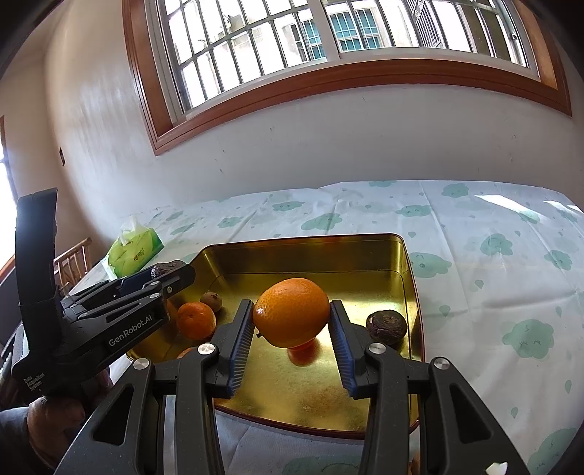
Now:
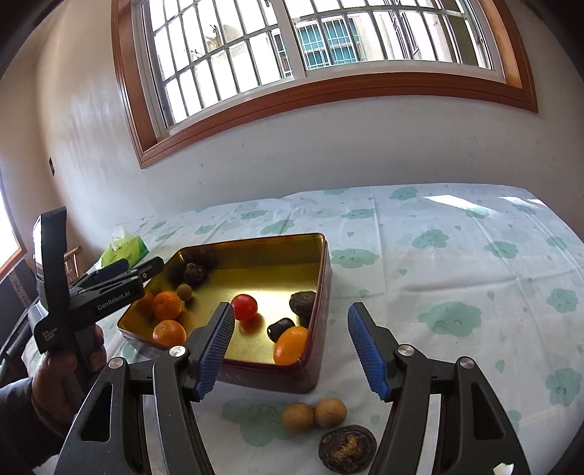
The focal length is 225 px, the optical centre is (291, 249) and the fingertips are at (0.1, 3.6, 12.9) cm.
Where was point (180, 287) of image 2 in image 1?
[207, 294]
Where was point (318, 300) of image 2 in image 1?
[421, 326]
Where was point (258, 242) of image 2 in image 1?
[309, 243]
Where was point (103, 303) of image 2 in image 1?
[117, 336]
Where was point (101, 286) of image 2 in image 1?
[110, 309]
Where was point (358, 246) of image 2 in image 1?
[425, 249]
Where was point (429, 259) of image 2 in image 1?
[500, 269]
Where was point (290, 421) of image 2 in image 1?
out of view
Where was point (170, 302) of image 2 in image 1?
[203, 317]
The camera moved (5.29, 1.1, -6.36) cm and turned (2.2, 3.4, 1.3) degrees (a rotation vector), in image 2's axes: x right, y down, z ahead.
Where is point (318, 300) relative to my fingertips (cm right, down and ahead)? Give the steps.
Match in image 1: (421, 326)
Lens distortion: too large to triangulate
Depth ≈ 18.7 cm
Right of the camera = (x − centre x) × depth ÷ focal length = (318 − 291) × 18.7 ÷ 225 = 2.2 cm
Down from the camera = (y − centre y) × depth ÷ focal length = (300 − 249) × 18.7 ÷ 225 = 4.2 cm
Offset = (right, down, depth) − fingertips = (2.2, 4.2, 18.7) − (0.1, 3.6, 12.9) = (2.1, 0.6, 5.8) cm
If I closed now, would that point be between the fingertips? no
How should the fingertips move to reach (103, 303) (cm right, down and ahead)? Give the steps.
Match in image 1: (117, 336)
Lens distortion: too large to triangulate
Depth ≈ 13.5 cm
Right of the camera ≈ -15.6 cm
Down from the camera ≈ 4.5 cm
Offset = (right, down, depth) − fingertips = (-15.6, 4.5, 13.5) − (0.1, 3.6, 12.9) = (-15.7, 0.9, 0.6) cm
If I closed now, would that point be between the fingertips? no
